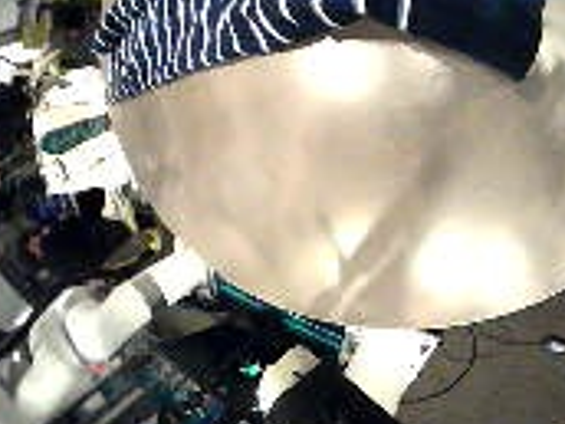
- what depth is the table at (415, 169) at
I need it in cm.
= 18.3
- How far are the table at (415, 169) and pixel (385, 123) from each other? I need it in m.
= 0.044
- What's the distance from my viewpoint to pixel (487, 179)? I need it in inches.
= 5.9
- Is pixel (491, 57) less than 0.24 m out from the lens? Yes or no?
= yes
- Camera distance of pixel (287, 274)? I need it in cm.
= 32.3
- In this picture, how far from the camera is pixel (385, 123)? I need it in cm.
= 18.4
